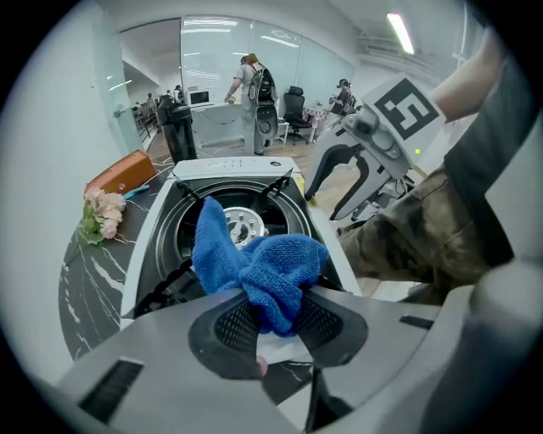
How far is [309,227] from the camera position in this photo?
16.0 centimetres

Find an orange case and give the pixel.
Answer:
[120, 174]

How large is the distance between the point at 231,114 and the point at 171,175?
2408 millimetres

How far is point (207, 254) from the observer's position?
0.329 ft

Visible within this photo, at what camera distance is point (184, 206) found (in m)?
0.149

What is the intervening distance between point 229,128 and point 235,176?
247.2 cm

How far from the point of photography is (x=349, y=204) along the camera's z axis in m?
0.152

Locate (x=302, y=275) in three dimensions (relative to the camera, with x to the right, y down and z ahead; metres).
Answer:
(0.021, 0.042, 0.089)

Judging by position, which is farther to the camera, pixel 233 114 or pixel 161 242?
pixel 233 114

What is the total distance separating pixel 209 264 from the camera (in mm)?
100

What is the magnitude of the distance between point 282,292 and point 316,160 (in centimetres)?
16.3

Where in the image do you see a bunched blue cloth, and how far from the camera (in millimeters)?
(264, 272), 88 millimeters

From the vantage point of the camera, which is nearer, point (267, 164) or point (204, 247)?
point (204, 247)

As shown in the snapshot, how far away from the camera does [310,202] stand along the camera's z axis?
0.191 meters

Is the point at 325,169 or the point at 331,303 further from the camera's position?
the point at 325,169

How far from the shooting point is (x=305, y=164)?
2077 millimetres

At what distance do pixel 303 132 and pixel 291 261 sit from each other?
3.555 m

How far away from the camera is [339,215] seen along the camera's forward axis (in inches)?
6.32

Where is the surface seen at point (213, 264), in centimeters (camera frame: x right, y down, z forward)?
(-5.2, 3.9, 10.0)
